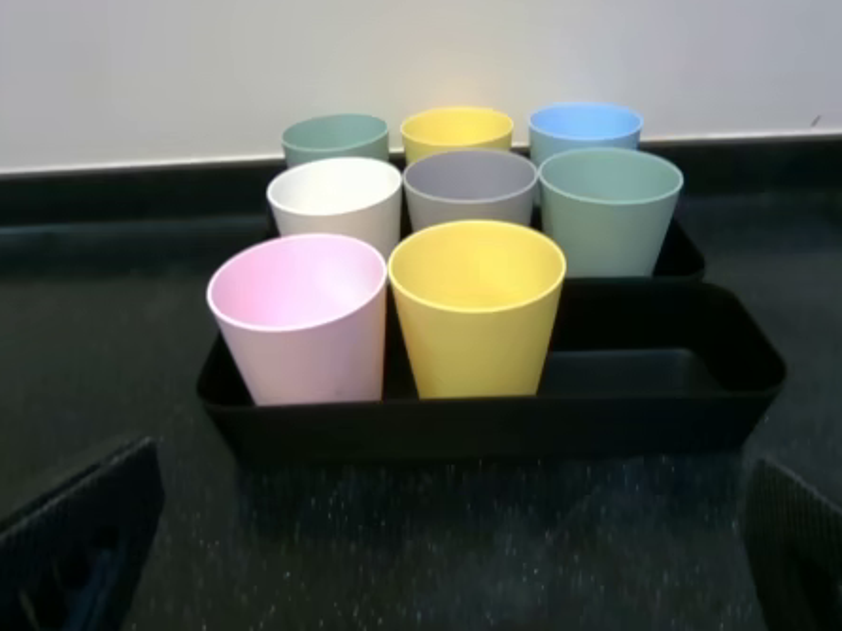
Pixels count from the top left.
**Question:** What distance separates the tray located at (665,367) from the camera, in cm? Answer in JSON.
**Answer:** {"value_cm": 32.9}

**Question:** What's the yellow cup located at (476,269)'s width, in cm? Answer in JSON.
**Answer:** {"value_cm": 6.4}

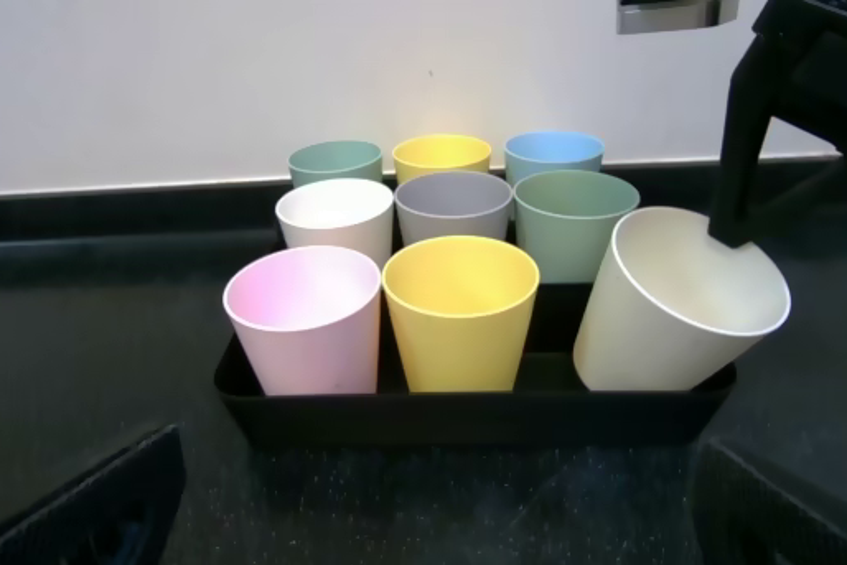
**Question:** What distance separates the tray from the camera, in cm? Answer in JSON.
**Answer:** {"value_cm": 26.8}

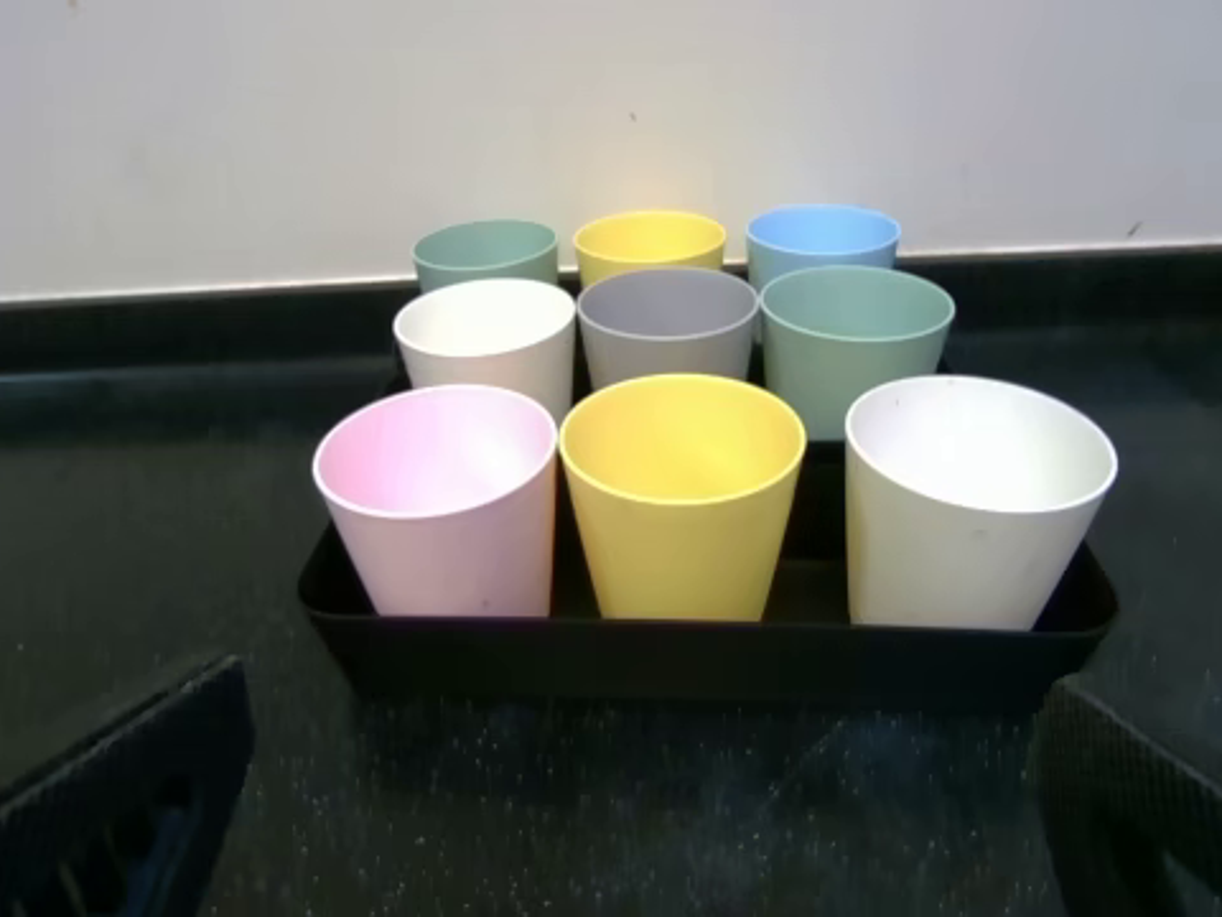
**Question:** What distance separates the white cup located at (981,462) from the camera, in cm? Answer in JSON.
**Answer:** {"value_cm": 27.3}

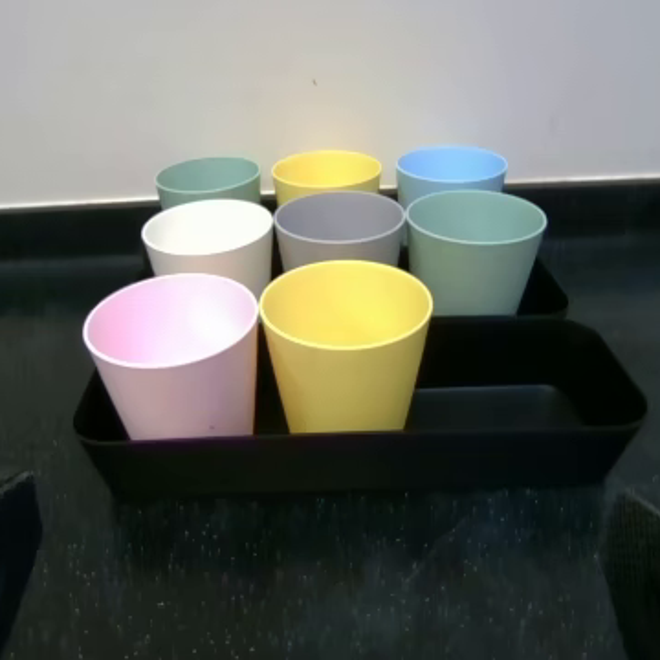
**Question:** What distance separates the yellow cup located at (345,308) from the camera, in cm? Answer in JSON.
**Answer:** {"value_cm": 29.9}

